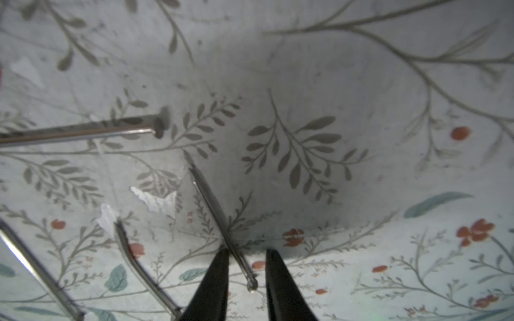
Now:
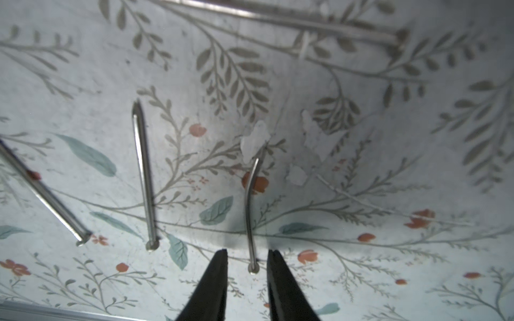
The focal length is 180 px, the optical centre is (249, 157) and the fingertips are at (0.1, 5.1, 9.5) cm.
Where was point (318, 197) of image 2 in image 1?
[192, 245]
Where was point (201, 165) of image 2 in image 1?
[79, 248]
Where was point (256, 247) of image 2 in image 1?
[170, 298]
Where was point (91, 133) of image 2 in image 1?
out of view
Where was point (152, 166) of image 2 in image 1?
[41, 260]
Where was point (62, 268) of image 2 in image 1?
out of view
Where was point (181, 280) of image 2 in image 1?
out of view
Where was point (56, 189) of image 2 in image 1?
out of view
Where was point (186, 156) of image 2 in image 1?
[63, 245]
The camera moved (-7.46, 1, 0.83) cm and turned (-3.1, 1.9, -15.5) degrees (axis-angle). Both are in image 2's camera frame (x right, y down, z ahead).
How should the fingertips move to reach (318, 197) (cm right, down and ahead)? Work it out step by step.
Same point in image 1: (192, 245)
Lens distortion: small
With the camera's turn undone = (192, 245) rotated by (3.1, -1.9, 15.5) degrees = (167, 216)
Parallax in x = 167 - 318 = -151 px
Pixels from centre = 167 - 249 = -82 px
Depth = (focal length * move right - pixels from centre * move ahead) / parallax = (180 * (-7.46) - (-82) * 0.83) / (-151) = (-1342.8 - (-68.06)) / (-151) = -1274.74 / (-151) = 8.4 cm
Right of the camera = (x - centre x) * depth / focal length = (318 - 249) * 8.4 / 180 = 3.2 cm
Down from the camera = (y - centre y) * depth / focal length = (197 - 157) * 8.4 / 180 = 1.9 cm
From the fingertips = (right, down, depth) - fingertips = (3.2, 1.9, 8.4) - (0.1, 5.1, 9.5) = (3.1, -3.2, -1.1) cm
Is that point where the fingertips would close? no
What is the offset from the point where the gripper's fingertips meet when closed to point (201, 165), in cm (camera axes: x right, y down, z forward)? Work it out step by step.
Same point in image 1: (79, 248)
Lens distortion: small
With the camera's turn undone = (79, 248) rotated by (3.1, -1.9, 15.5) degrees = (53, 189)
Parallax in x = 53 - 201 = -148 px
Pixels from centre = 53 - 249 = -196 px
Depth = (focal length * move right - pixels from centre * move ahead) / parallax = (180 * (-7.46) - (-196) * 0.83) / (-148) = (-1342.8 - (-162.68)) / (-148) = -1180.12 / (-148) = 8.0 cm
Right of the camera = (x - centre x) * depth / focal length = (201 - 249) * 8.0 / 180 = -2.1 cm
Down from the camera = (y - centre y) * depth / focal length = (165 - 157) * 8.0 / 180 = 0.4 cm
From the fingertips = (right, down, depth) - fingertips = (-2.1, 0.4, 8.0) - (0.1, 5.1, 9.5) = (-2.2, -4.7, -1.5) cm
Is that point where the fingertips would close? no
